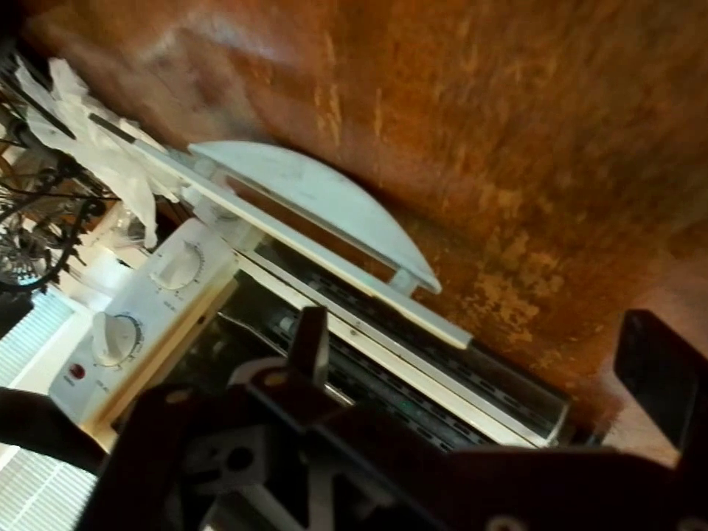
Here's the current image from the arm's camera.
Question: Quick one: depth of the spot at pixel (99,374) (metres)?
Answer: Looks like 0.41 metres.

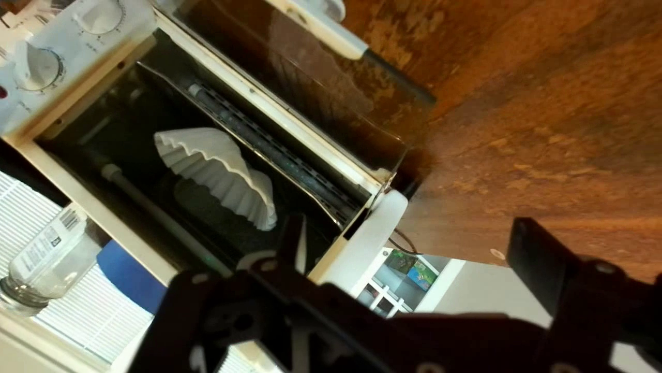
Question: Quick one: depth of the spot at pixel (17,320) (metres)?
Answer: Looks like 2.00 metres.

